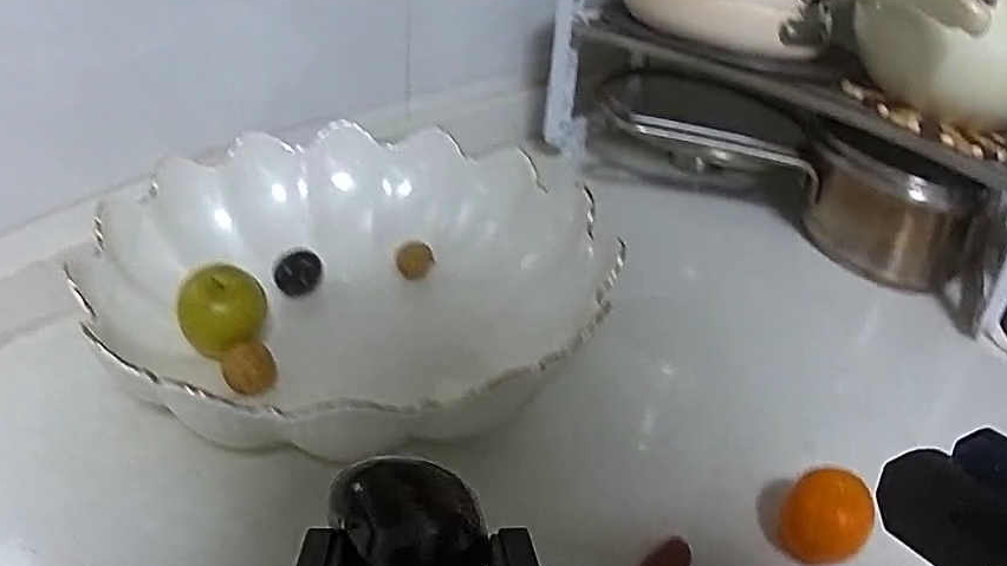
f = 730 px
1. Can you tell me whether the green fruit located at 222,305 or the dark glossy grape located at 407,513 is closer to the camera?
the dark glossy grape
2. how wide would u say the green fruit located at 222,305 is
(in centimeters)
4.7 cm
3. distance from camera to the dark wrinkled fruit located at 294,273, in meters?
0.413 m
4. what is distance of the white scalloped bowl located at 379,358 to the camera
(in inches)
15.2 in
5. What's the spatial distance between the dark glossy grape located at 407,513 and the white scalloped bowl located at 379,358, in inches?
10.7 in
